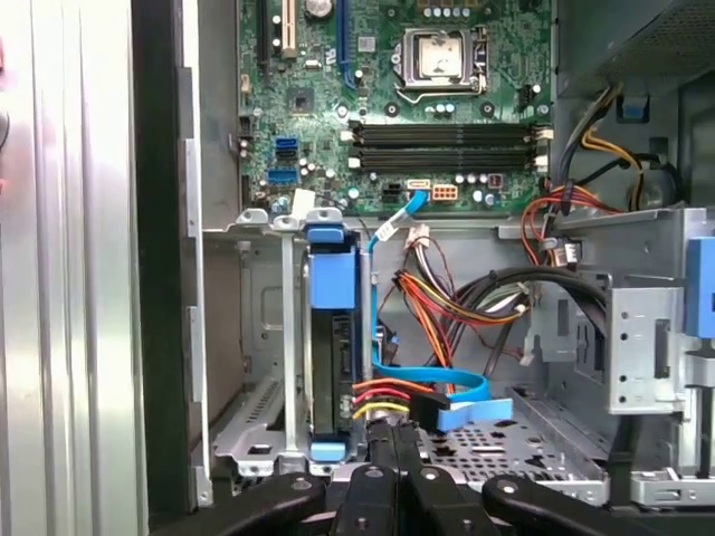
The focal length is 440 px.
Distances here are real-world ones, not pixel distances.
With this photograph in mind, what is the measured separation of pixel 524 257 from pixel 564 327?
2.92 inches

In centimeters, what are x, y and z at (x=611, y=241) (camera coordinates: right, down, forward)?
(15.6, -1.9, 26.9)

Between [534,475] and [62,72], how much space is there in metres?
0.46

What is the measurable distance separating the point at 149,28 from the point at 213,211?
0.403 ft

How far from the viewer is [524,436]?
288 mm

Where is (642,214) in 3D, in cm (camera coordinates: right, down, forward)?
(14.9, -3.1, 22.9)

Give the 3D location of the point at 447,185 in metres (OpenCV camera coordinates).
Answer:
(0.070, -0.068, 0.342)

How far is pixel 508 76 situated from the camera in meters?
0.35

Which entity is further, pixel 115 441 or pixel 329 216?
pixel 115 441

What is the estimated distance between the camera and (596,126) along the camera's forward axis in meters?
0.35

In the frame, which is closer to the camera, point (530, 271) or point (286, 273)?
point (286, 273)

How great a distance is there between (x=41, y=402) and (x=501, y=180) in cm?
43.3

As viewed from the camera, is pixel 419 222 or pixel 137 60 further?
pixel 419 222

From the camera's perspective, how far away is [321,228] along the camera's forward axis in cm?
21.3

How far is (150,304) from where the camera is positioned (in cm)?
19.9

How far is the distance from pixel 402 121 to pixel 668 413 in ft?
0.86

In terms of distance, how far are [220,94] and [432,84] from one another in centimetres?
16.0

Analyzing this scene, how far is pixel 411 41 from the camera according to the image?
1.125 feet

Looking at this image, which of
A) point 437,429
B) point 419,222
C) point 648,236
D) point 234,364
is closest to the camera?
point 437,429

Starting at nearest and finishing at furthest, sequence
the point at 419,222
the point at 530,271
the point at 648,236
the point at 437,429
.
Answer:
the point at 437,429 < the point at 648,236 < the point at 530,271 < the point at 419,222

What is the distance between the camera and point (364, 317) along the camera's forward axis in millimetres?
226

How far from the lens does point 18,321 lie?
380 mm

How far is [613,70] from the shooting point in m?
0.31
